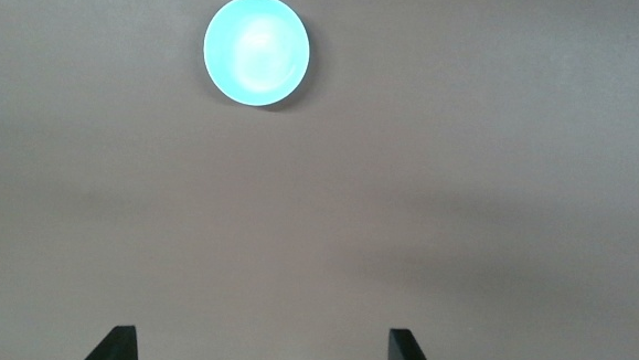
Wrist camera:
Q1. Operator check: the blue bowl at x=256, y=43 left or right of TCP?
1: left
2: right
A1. 1

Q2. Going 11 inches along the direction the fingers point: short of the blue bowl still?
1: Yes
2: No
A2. 1

